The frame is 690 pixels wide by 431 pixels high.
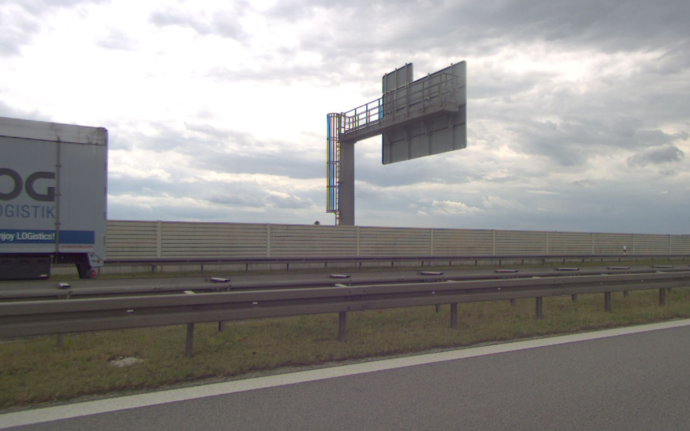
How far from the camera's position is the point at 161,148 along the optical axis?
12.6m

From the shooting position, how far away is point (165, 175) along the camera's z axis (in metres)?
12.7

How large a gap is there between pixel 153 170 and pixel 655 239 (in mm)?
41251

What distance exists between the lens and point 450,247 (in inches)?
1159

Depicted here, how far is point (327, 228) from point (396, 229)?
4309 millimetres

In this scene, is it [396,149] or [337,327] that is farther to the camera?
[396,149]

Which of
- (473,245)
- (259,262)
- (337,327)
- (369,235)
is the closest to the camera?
(337,327)

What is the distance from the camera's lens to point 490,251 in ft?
96.6

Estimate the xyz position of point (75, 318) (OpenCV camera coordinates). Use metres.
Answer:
(-2.52, 0.92, 4.55)

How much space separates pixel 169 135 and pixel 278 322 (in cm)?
740

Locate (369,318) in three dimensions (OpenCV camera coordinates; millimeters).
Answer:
(368, 1531, 7655)

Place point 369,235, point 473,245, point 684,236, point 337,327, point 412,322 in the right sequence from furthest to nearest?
point 684,236
point 473,245
point 369,235
point 412,322
point 337,327

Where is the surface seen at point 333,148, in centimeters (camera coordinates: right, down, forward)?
(-64, -353, 2743)

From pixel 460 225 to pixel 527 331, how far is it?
22917 mm

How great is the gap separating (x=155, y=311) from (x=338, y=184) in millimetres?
22460

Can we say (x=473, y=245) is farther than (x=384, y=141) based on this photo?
Yes

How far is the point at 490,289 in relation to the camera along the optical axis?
7532 millimetres

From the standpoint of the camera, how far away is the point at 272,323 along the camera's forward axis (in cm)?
713

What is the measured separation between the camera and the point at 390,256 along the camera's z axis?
2557 centimetres

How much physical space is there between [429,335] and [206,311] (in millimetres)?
3028

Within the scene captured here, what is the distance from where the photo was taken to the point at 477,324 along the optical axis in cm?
750

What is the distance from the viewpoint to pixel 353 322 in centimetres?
726

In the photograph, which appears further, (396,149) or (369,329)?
(396,149)
